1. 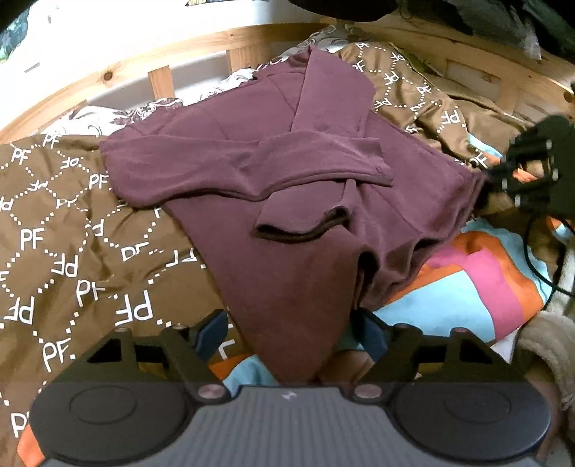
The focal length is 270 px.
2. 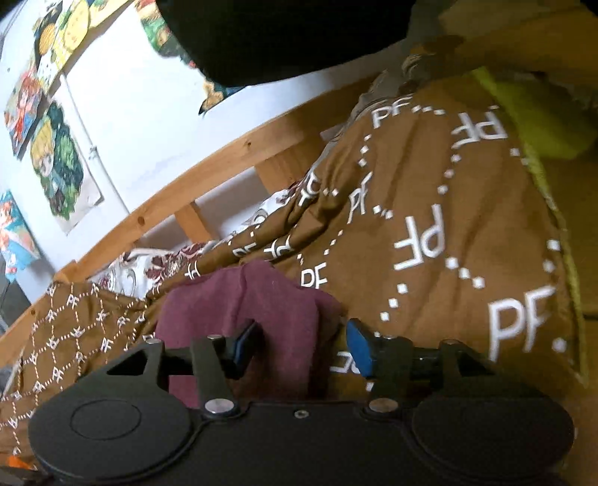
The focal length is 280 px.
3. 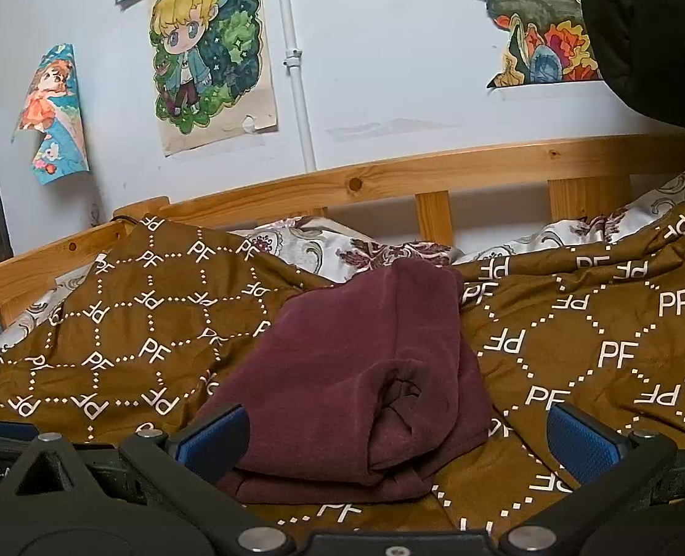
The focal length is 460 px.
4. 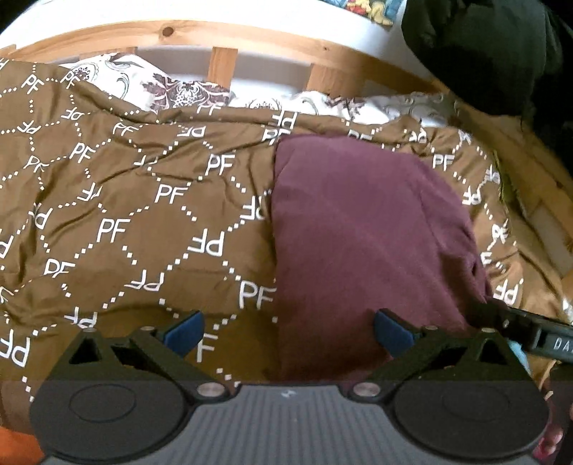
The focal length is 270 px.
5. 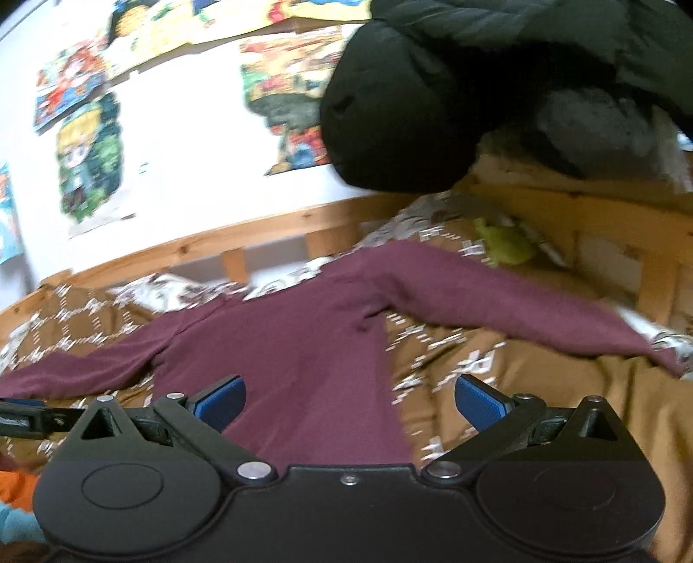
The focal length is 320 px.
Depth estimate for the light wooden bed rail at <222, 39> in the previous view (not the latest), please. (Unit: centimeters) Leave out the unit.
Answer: 33.8
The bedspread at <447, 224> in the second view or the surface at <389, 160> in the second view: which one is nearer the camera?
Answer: bedspread at <447, 224> in the second view
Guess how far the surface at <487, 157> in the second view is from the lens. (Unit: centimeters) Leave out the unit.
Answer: 11.2
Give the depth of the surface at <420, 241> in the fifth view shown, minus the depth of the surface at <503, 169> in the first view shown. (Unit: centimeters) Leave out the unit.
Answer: 24.2
